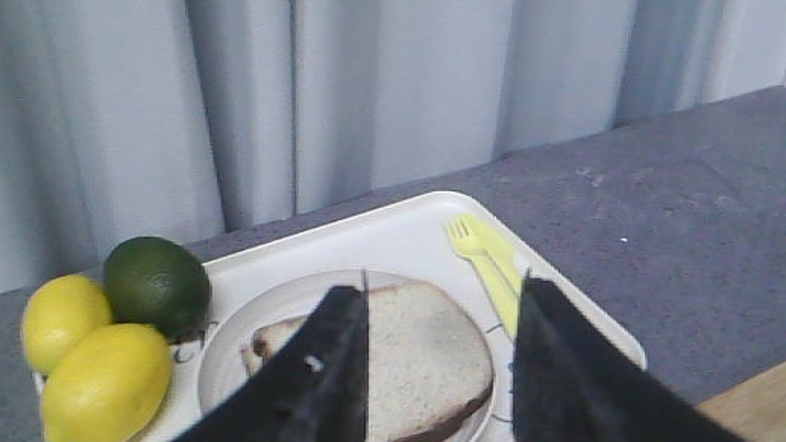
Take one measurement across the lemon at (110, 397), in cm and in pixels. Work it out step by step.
True size ≈ 6.2 cm
Endpoints: (67, 354), (141, 428)
Apparent size = √((141 − 67)² + (428 − 354)²) = 105 px
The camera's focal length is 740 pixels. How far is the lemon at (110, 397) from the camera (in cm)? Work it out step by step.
Distance = focal length × true size / apparent size = 740 × 6.2 / 105 = 43.7 cm
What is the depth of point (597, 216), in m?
0.702
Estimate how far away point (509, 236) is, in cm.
64.9
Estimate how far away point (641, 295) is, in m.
0.610
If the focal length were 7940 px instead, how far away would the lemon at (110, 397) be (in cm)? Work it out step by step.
Distance = focal length × true size / apparent size = 7940 × 6.2 / 105 = 468.8 cm
